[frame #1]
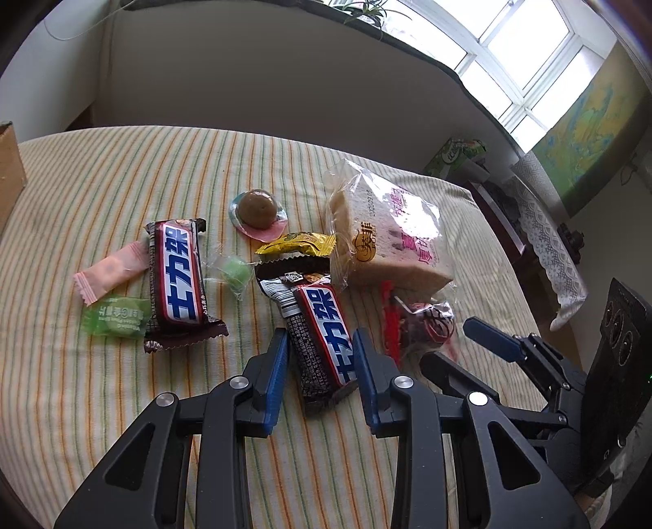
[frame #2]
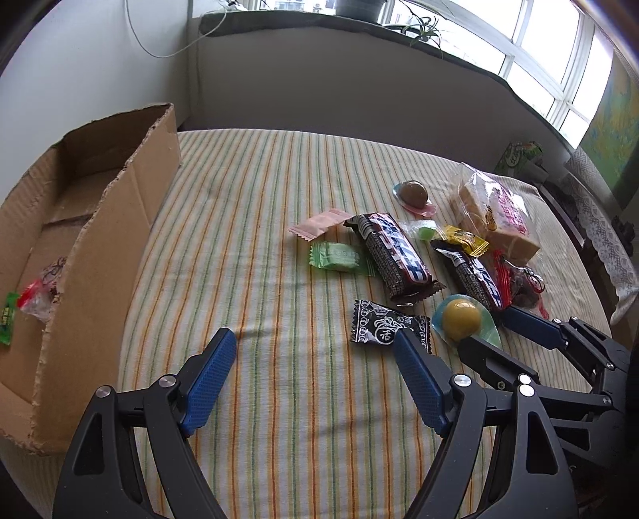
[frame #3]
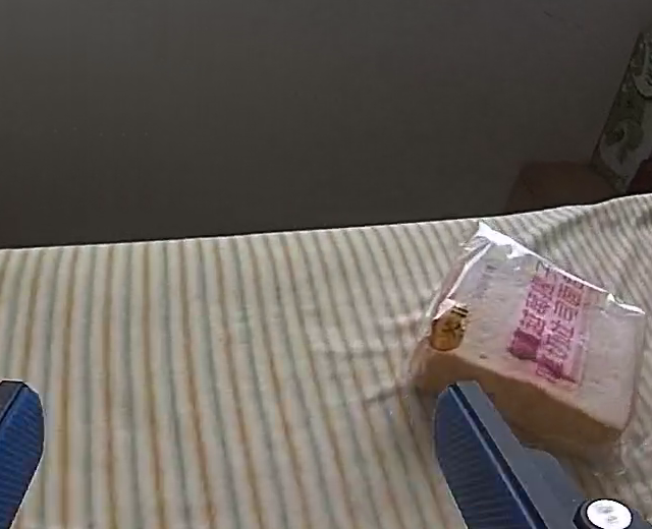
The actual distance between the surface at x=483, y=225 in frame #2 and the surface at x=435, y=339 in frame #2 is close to 11.0 cm.
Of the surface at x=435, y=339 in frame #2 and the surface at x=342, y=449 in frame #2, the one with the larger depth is the surface at x=435, y=339 in frame #2.
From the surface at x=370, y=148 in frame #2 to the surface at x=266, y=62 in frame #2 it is 46.7 cm.
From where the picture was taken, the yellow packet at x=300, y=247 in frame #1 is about 13.9 cm away.
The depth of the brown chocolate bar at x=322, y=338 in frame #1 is 11.0 cm.
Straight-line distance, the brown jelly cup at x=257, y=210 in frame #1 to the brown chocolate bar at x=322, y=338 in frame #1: 9.2 cm.
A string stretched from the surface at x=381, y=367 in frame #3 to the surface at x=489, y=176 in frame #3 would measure 70.5 cm.
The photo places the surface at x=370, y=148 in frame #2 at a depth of 26.0 cm.
